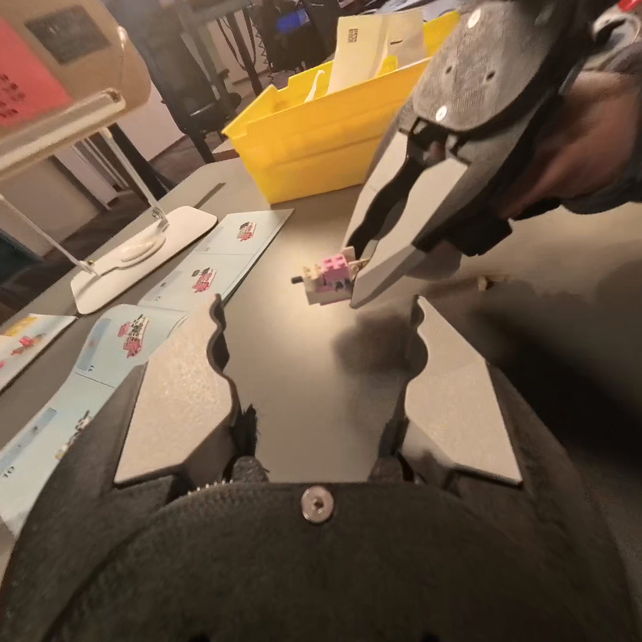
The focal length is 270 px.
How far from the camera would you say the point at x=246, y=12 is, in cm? 229.9
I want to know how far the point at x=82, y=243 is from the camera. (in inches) 111.4
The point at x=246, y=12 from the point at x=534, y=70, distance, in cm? 343.6
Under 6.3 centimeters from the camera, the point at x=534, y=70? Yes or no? No
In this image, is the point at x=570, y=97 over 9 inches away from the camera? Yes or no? No
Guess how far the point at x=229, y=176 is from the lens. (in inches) 21.4
